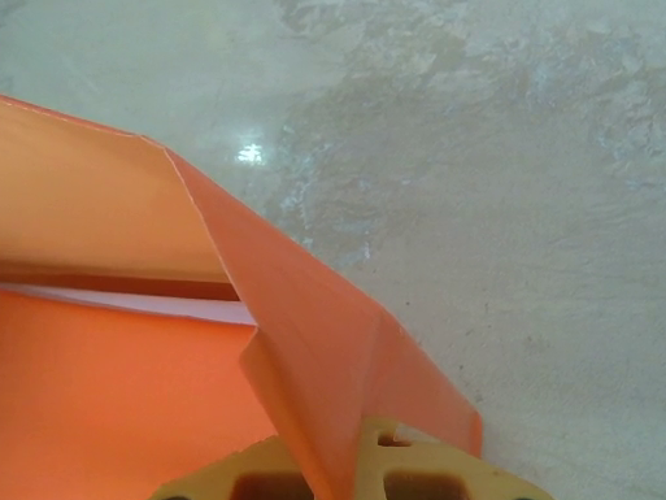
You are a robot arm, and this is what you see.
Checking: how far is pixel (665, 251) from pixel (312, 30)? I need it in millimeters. Approx. 276 mm.
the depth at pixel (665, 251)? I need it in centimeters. Approx. 22.5 cm.
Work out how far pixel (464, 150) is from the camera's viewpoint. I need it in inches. Approx. 11.3 in.
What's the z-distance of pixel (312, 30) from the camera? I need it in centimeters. Approx. 37.6 cm.
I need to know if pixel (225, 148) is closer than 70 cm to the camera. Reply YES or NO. YES.
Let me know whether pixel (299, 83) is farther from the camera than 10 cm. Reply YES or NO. YES.
